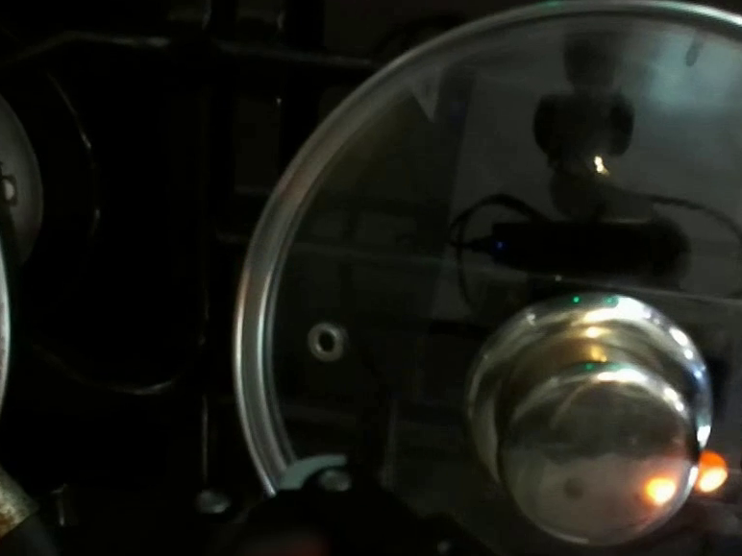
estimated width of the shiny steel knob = 2.3 inches
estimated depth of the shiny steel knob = 6.1 inches
